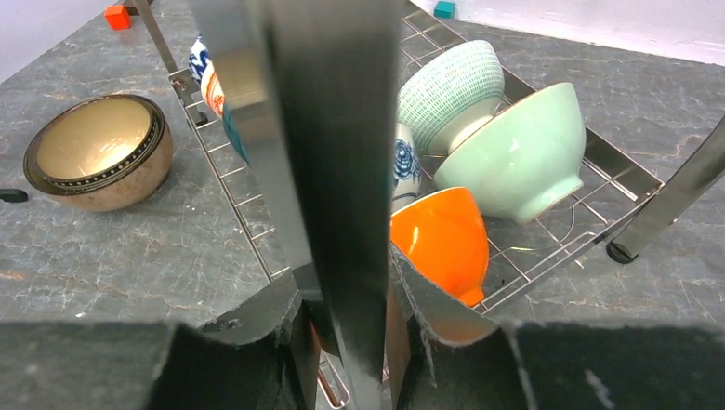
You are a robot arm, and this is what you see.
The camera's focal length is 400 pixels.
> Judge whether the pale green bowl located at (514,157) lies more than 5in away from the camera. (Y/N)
Y
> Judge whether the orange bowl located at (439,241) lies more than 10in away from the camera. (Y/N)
N
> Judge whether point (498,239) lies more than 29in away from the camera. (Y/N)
N
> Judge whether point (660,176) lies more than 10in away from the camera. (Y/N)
Y
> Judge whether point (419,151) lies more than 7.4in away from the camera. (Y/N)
Y
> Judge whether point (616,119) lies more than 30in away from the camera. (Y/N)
N
